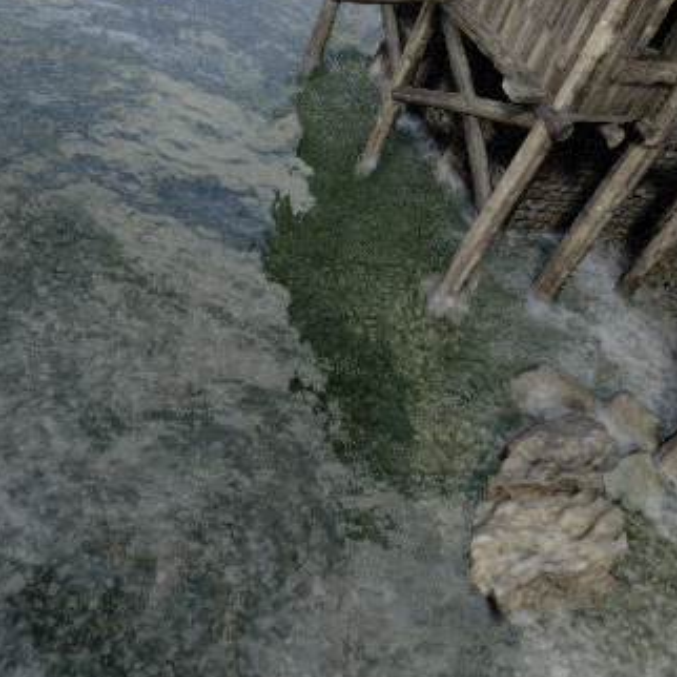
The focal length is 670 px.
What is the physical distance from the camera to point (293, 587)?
29.3ft

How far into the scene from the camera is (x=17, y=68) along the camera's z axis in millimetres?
15519

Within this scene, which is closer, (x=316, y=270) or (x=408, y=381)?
(x=408, y=381)

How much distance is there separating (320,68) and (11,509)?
15533 mm

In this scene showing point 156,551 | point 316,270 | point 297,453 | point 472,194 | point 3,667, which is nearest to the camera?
point 3,667

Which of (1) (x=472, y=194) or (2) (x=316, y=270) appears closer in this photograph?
(2) (x=316, y=270)

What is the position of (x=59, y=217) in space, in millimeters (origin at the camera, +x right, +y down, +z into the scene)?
(-5100, -2224, 12538)

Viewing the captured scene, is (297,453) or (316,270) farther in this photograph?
(316,270)

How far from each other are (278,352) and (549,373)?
4966 mm

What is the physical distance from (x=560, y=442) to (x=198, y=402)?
558 centimetres

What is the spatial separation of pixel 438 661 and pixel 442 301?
6.86 meters

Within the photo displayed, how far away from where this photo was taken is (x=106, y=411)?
10.0 meters

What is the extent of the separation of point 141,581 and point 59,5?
16.0 metres

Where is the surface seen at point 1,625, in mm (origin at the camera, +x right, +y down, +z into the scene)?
(-3768, 3212, 7652)

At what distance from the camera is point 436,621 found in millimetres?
9114

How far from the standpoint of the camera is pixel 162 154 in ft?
49.0

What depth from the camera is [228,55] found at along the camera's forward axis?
18.9 m

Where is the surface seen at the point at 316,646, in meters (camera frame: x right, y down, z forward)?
(-0.27, 3.88, 8.48)

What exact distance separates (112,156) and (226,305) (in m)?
4.72

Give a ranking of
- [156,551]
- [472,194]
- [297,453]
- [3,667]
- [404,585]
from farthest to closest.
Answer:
1. [472,194]
2. [297,453]
3. [404,585]
4. [156,551]
5. [3,667]

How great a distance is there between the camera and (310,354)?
11990mm

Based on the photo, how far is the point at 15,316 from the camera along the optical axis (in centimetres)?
1071

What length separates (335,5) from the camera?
17.9m
